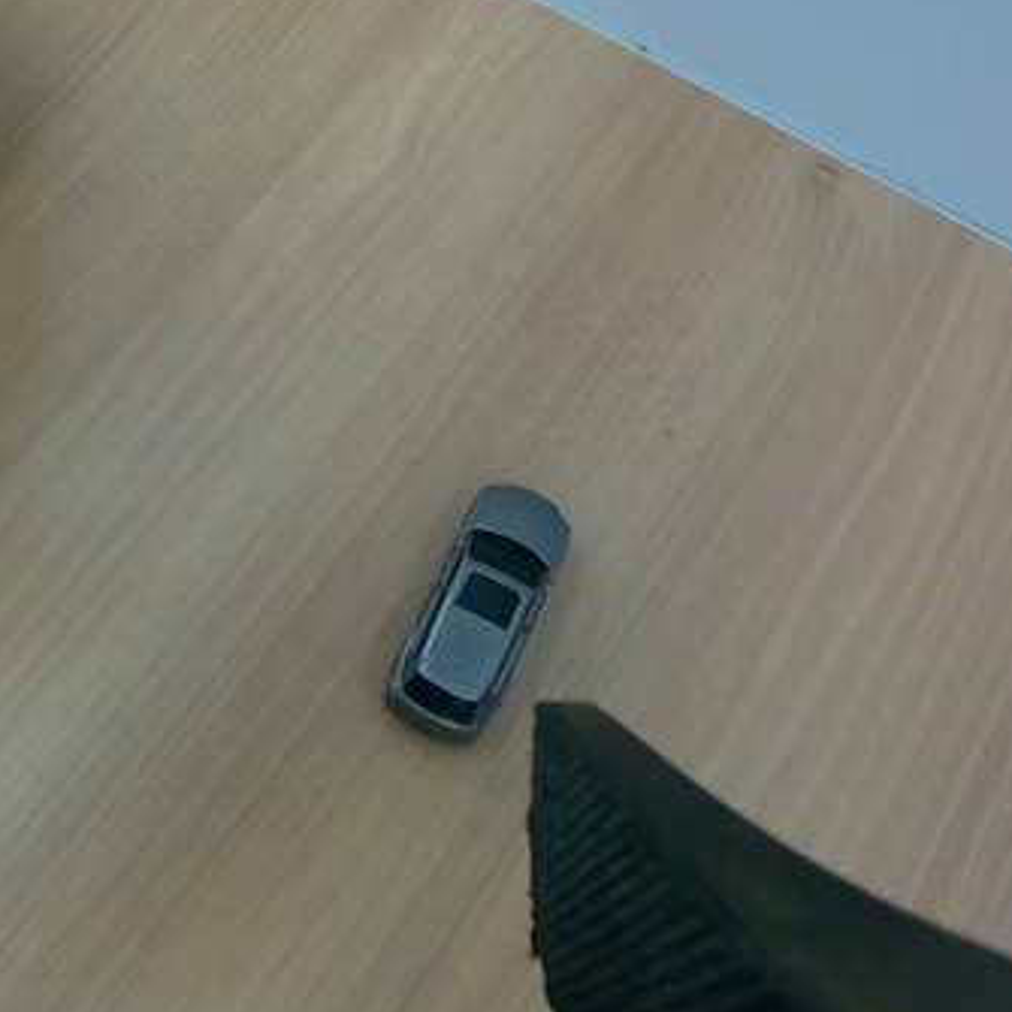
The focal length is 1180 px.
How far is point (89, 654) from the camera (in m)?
0.291
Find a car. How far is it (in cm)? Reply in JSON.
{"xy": [457, 660], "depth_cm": 27.2}
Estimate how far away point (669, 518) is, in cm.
31.3
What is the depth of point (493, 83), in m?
0.379
